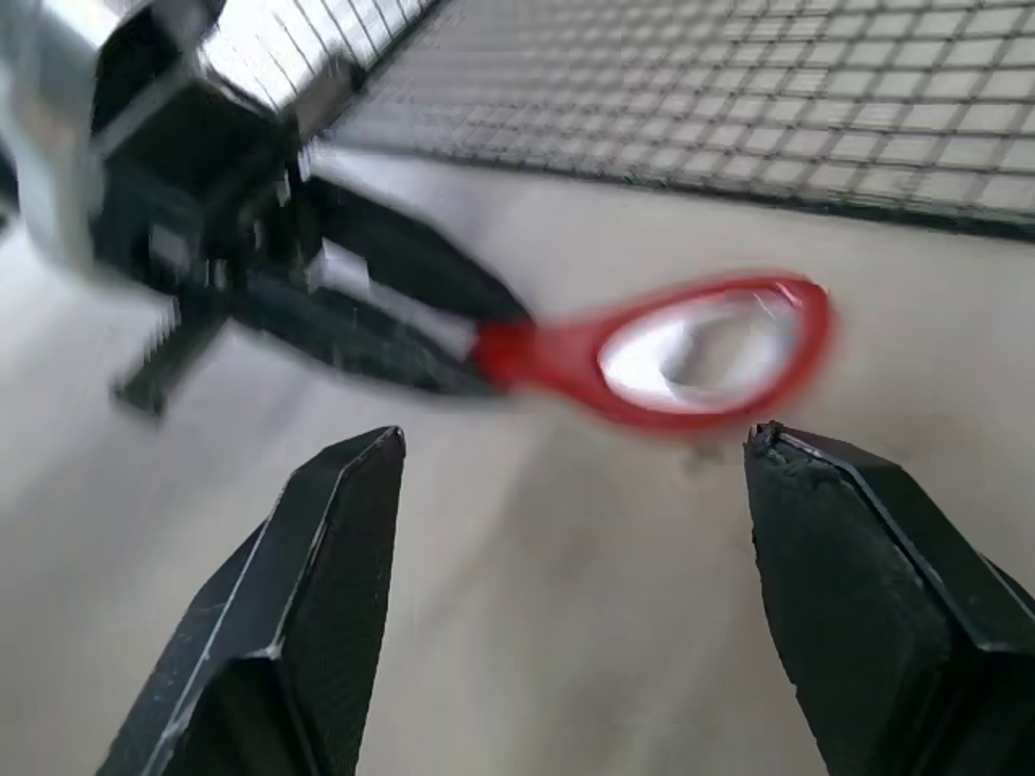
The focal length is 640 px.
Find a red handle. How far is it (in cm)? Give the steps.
Position in the image: (555, 359)
Edges: (545, 389), (830, 331)
Span in pixels = sqrt((830 - 545)^2 + (389 - 331)^2) = 291 px
True span ≈ 6.3 cm
Distance from the camera = focal length * true span / span in pixels = 640 * 6.3 / 291 = 13.9 cm
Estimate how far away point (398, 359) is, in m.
0.146
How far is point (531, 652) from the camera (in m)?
0.125
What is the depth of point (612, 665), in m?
0.116
